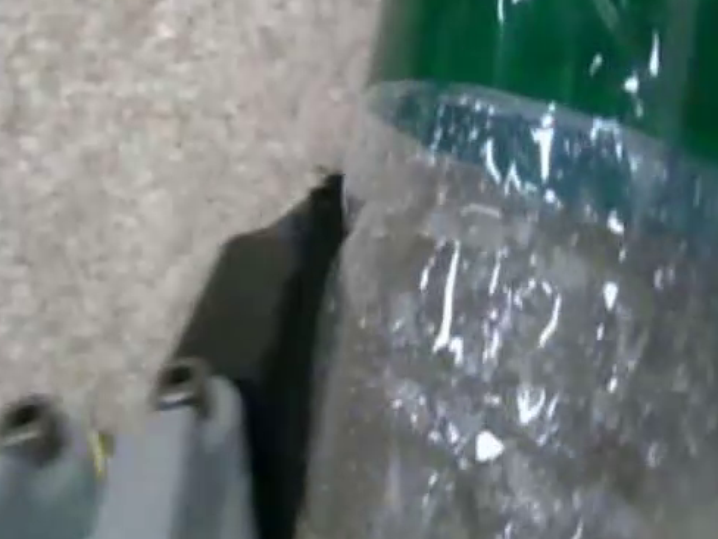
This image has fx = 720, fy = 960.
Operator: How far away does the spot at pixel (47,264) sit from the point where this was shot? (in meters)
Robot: Depth: 0.158 m.
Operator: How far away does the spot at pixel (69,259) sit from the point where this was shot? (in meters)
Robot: Depth: 0.157 m.
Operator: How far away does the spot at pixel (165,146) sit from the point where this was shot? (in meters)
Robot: Depth: 0.155 m.
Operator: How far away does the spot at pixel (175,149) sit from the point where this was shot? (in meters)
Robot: Depth: 0.154 m.
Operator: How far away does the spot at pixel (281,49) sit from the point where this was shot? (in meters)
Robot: Depth: 0.150 m.
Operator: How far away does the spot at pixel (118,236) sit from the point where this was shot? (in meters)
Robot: Depth: 0.155 m.
